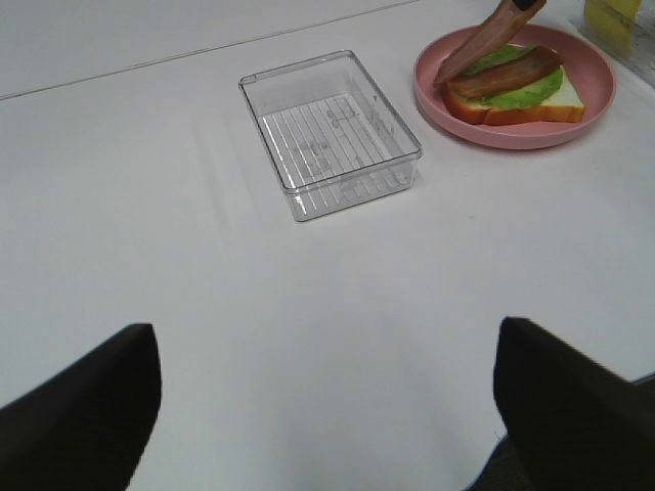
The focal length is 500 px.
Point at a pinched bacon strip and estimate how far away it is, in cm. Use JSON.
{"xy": [510, 76], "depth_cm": 54.2}
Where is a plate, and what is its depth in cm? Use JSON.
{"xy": [590, 72], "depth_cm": 55.8}
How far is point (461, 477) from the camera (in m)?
0.324
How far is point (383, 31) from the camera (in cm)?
68.3
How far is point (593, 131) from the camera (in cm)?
52.6
